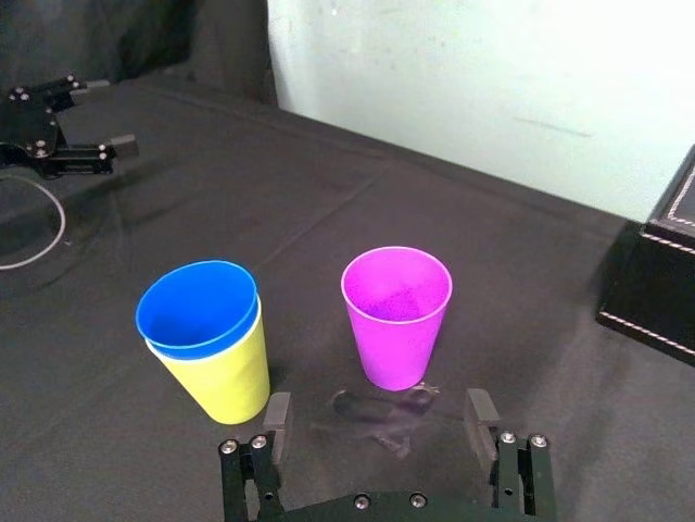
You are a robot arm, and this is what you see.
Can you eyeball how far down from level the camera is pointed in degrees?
About 42°
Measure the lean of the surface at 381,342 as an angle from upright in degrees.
About 8°
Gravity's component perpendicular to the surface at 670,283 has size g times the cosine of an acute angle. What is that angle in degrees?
About 90°
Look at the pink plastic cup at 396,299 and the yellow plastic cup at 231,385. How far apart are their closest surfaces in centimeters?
About 4.7cm
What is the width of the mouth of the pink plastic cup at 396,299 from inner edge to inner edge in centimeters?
About 6.0cm
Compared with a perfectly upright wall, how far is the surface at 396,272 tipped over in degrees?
About 7°
